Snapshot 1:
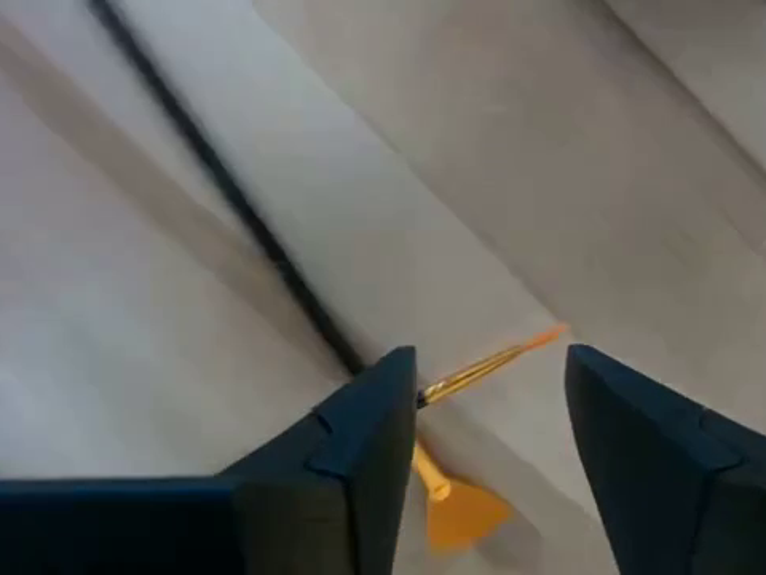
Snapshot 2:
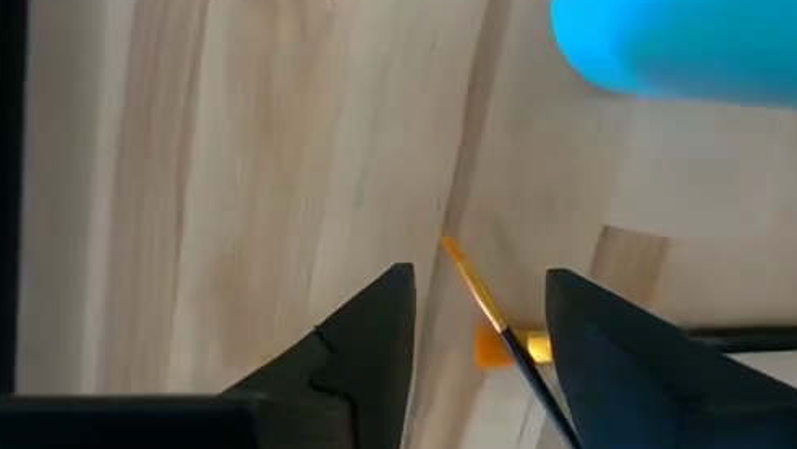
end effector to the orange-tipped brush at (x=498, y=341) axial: 0.05 m
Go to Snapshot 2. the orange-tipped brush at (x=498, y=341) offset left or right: 0.01 m to the right
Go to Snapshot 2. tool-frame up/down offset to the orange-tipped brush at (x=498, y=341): 0.05 m down
